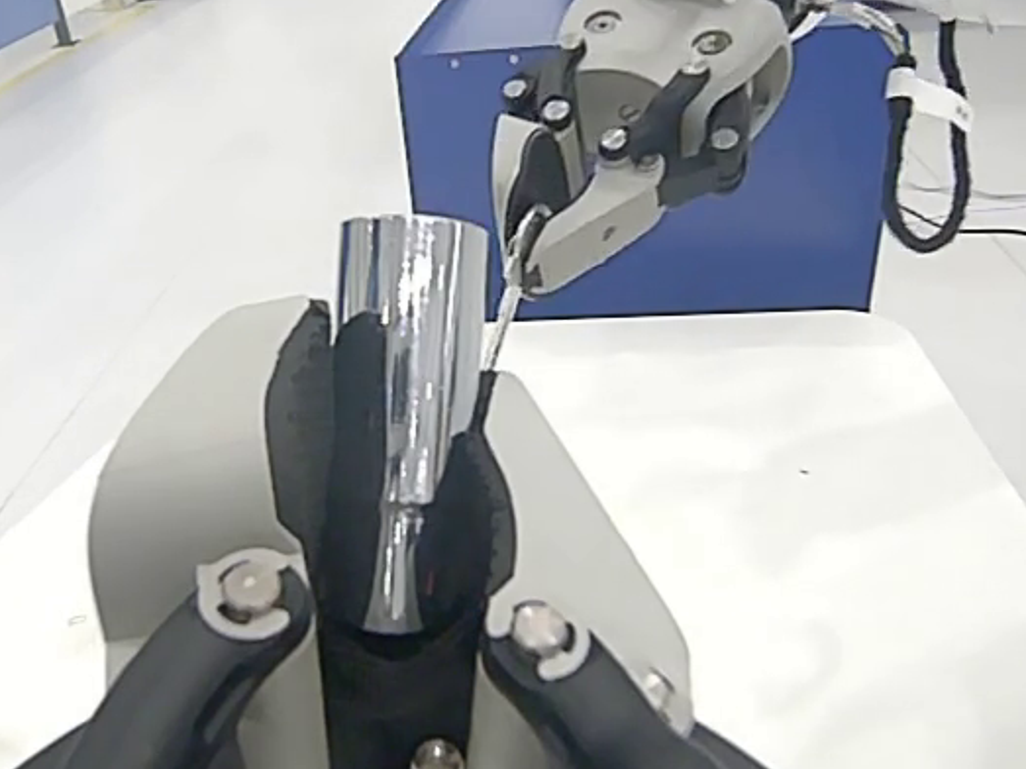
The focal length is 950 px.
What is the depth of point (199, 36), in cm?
518.5
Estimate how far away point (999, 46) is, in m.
3.403
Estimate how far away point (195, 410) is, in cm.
10.4
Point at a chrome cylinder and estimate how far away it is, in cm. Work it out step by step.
Position in the image: (414, 279)
Endpoints: (393, 633), (415, 216)
Apparent size = √((415 - 393)² + (633 - 216)²) = 418 px
Actual size ≈ 4.9 cm
Depth = focal length · actual size / apparent size = 950 · 4.9 / 418 = 11.1 cm
